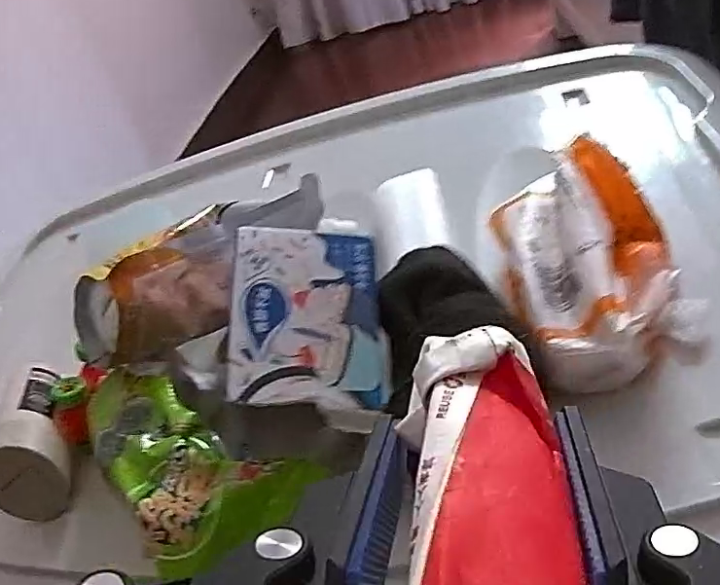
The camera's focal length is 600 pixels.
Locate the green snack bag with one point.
x=163, y=459

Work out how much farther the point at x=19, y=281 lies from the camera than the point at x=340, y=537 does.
42.0 cm

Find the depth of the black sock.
21.6 cm

